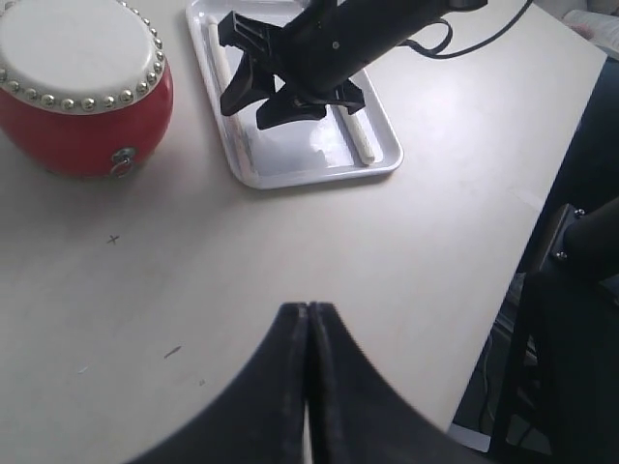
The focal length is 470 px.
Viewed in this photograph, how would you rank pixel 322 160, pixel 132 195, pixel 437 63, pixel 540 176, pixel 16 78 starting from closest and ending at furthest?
pixel 16 78, pixel 132 195, pixel 322 160, pixel 540 176, pixel 437 63

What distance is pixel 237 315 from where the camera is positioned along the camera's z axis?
39.4cm

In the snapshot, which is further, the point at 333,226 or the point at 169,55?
the point at 169,55

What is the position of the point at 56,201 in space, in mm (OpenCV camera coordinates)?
(-208, -7, 398)

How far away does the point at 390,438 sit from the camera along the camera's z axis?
0.211 feet

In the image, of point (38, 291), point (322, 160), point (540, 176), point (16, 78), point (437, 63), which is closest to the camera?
point (16, 78)

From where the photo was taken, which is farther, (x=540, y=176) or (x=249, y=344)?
(x=540, y=176)

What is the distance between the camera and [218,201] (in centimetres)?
44.0

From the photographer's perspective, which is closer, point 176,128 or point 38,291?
point 38,291

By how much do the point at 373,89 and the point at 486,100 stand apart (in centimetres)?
16.8

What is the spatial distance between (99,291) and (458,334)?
0.314 metres

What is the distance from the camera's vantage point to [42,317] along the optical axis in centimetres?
35.3

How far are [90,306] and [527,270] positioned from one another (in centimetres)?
41.1

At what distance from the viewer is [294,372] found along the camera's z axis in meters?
0.084

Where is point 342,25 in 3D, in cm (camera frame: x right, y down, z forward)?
(2.6, -14.0, 36.2)

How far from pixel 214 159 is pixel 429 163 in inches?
9.51

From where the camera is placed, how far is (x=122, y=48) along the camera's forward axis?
35.9 centimetres

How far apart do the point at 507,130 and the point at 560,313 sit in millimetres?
240

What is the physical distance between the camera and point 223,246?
42.0 centimetres

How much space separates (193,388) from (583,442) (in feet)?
1.200

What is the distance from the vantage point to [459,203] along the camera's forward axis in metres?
0.522

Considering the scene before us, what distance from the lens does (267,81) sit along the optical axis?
1.392 ft

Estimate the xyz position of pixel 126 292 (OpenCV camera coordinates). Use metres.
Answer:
(-0.144, 0.065, 0.378)
